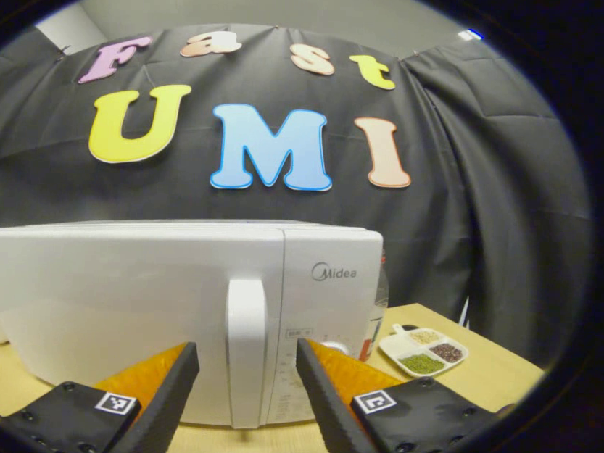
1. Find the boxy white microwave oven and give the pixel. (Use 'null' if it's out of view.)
<131, 309>
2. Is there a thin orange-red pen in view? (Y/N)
N
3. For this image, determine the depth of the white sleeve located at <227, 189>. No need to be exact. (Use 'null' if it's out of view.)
null
